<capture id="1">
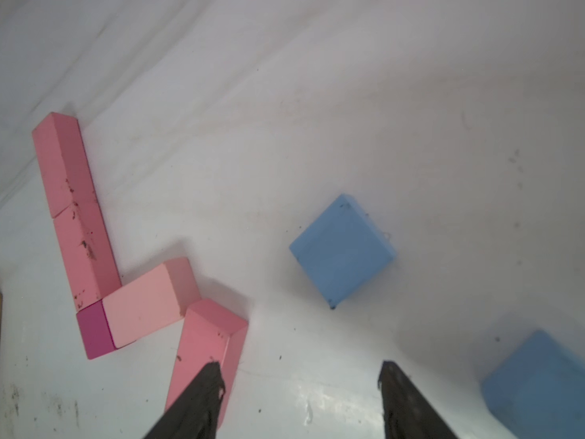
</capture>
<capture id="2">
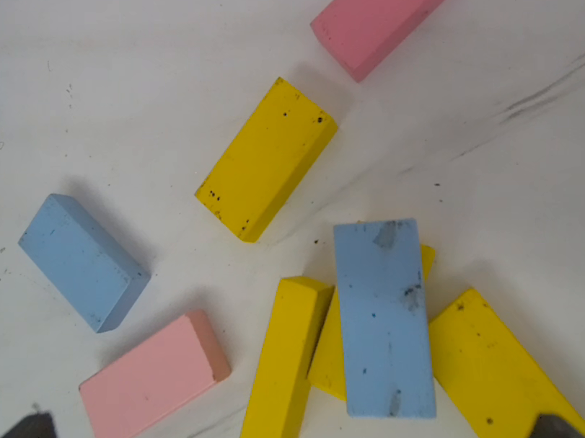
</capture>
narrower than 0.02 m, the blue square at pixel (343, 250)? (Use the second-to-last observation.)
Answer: no
